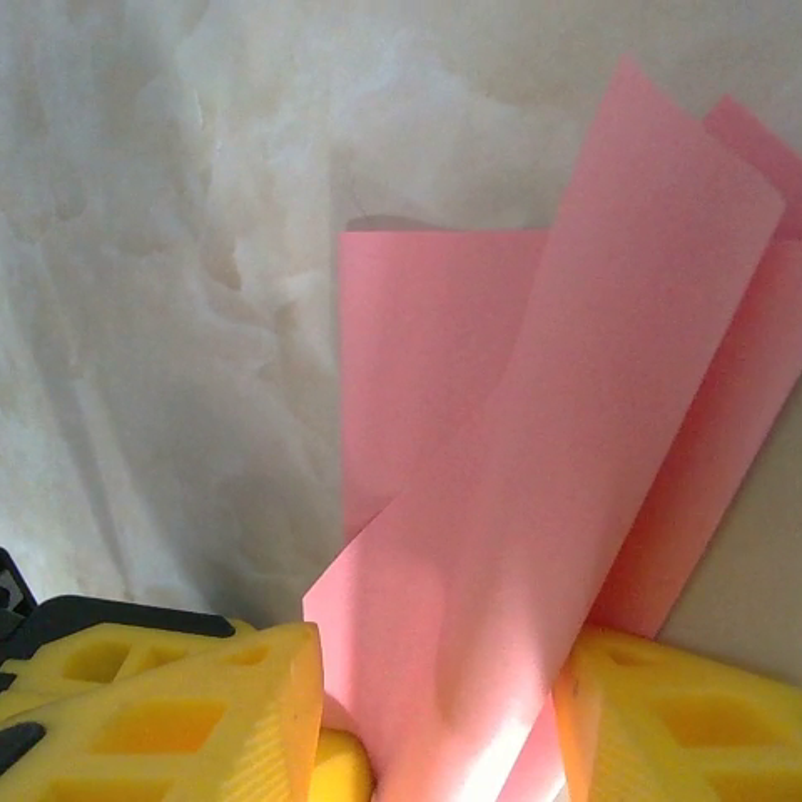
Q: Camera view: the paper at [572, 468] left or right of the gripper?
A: right
